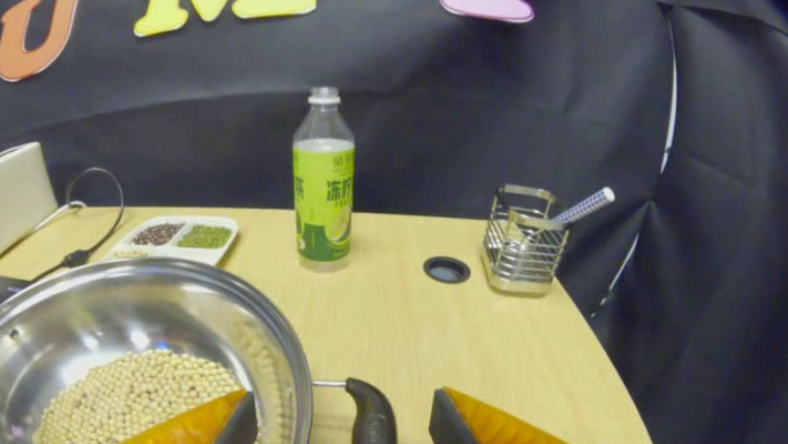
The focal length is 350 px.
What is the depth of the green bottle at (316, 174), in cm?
34.4
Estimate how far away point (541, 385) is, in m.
0.246
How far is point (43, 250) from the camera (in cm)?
39.9
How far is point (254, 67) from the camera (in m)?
0.515
